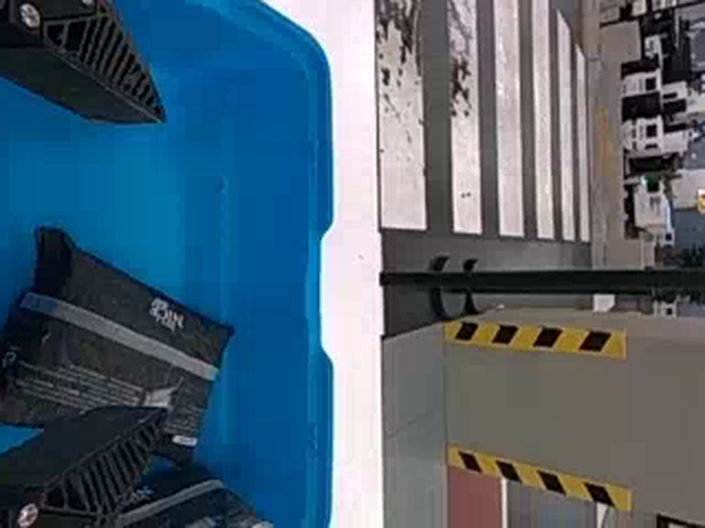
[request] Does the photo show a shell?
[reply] No.
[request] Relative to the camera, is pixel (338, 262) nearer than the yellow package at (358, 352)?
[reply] I don't see a yellow package.
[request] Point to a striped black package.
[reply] (104, 331)
